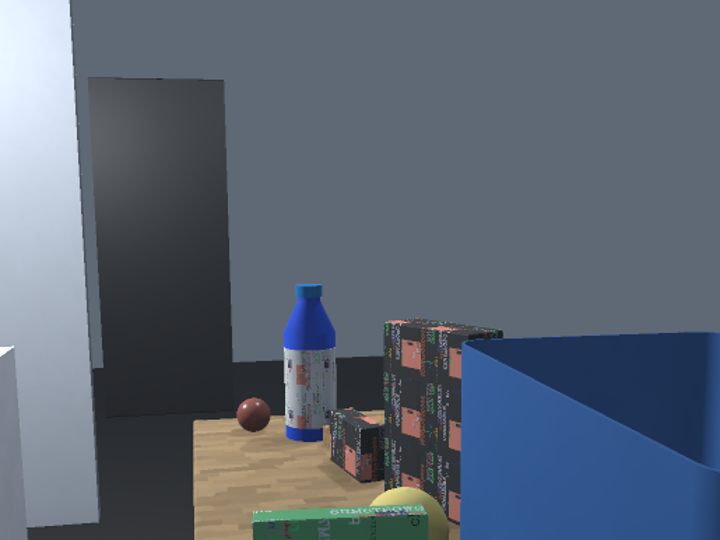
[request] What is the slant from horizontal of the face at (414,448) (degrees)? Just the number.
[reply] 90
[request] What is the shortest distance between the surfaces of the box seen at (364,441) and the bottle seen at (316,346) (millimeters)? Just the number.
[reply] 72
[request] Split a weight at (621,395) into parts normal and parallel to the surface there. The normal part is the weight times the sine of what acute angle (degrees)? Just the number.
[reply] 0
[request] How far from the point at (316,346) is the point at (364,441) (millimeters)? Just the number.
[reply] 169
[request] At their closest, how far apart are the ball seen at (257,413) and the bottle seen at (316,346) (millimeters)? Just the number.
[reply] 22
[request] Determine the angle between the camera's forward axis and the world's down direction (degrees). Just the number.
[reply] 86
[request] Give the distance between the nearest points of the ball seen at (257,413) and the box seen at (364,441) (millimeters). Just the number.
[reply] 130
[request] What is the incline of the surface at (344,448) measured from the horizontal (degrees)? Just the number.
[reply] 90
